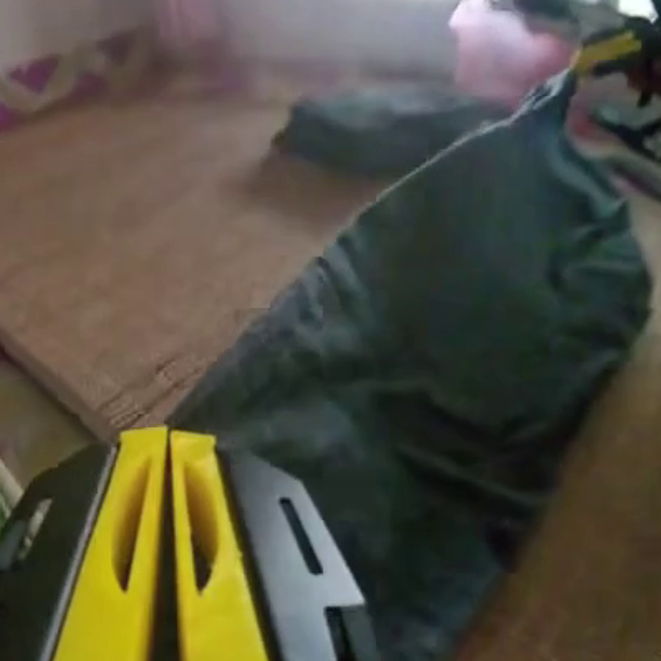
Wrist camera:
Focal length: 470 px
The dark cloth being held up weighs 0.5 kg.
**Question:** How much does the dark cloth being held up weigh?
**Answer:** 0.5 kg

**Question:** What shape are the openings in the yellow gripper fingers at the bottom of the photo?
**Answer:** Long, narrow and rounded

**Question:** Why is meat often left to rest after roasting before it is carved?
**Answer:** Resting helps the meat keep more of its juices when it is cut.

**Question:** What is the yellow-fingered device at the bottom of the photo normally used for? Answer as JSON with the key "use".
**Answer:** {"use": "gripping and picking up objects"}

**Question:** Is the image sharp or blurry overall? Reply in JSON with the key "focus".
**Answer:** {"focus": "blurry"}

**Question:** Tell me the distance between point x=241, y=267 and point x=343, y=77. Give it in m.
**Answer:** 1.403 meters.

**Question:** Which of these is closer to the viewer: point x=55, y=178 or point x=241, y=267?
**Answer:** Point x=241, y=267.

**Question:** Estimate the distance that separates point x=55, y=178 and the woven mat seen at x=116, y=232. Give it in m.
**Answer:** 0.435 meters.

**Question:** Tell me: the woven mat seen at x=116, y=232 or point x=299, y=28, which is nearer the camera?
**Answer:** The woven mat seen at x=116, y=232.

